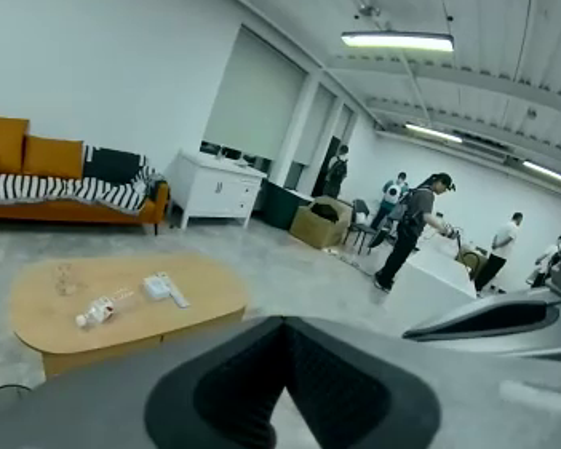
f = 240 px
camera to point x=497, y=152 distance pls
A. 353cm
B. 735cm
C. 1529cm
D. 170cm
A.
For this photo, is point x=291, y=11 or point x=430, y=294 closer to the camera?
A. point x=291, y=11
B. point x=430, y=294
B.
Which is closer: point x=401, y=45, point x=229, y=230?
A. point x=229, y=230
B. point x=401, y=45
B.
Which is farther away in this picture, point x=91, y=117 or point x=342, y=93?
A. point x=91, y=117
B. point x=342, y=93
B.
